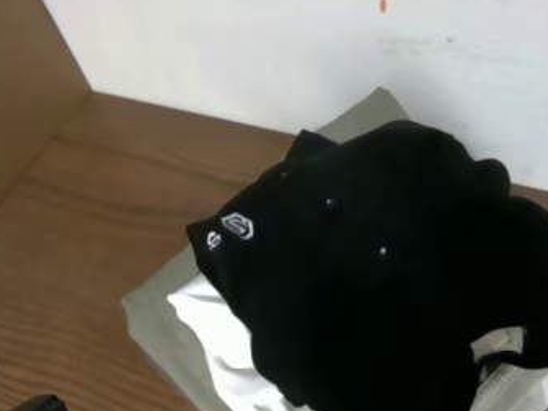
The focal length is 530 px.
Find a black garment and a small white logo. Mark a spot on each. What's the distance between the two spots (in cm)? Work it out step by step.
Black garment: at (374, 255), depth ~ 31.5 cm
Small white logo: at (237, 222), depth ~ 34.4 cm
Gap in the image plane ~ 8.8 cm
Depth gap = 34.4 - 31.5 = 2.9 cm
Total distance = sqrt(gap in the image plane**2 + depth gap**2) = sqrt(8.8**2 + 2.9**2) = 9.3 cm
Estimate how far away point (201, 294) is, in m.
0.35
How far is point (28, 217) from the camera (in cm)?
52.8
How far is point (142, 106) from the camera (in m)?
0.60
